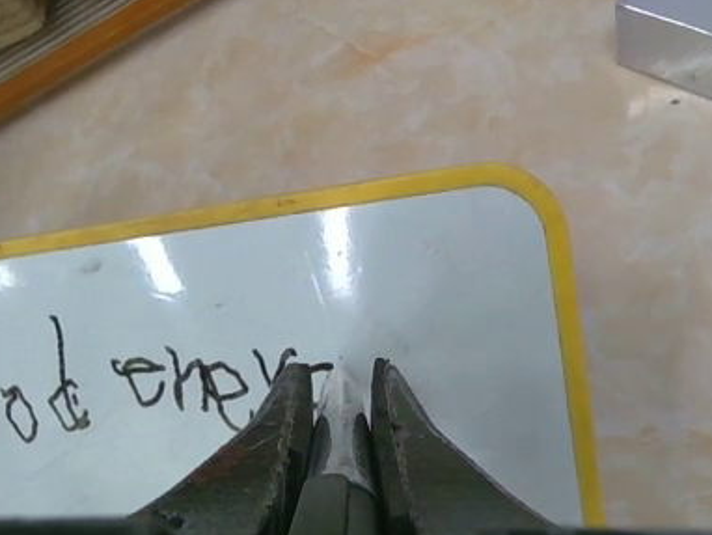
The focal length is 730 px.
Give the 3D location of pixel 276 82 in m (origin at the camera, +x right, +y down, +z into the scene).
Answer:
(-0.048, -0.113, 0.451)

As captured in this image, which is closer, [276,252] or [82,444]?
[276,252]

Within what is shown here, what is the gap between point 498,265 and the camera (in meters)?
0.195

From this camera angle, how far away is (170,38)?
50.4 cm

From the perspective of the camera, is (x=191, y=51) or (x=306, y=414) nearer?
(x=306, y=414)

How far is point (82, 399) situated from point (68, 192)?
0.275 m

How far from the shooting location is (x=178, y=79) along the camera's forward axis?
48.4 cm

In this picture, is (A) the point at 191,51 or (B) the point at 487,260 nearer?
(B) the point at 487,260

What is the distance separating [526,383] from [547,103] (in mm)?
216

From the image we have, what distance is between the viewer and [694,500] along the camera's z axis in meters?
0.276

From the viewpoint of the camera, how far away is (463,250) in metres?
0.196

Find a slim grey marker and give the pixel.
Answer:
(325, 465)

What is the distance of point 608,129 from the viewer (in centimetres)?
35.7

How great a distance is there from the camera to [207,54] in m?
0.484

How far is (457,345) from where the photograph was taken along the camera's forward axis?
20.3 centimetres

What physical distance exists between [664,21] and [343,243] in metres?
0.211

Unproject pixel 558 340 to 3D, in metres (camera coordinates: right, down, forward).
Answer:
(0.055, 0.020, 0.196)

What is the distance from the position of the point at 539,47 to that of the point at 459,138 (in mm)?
67
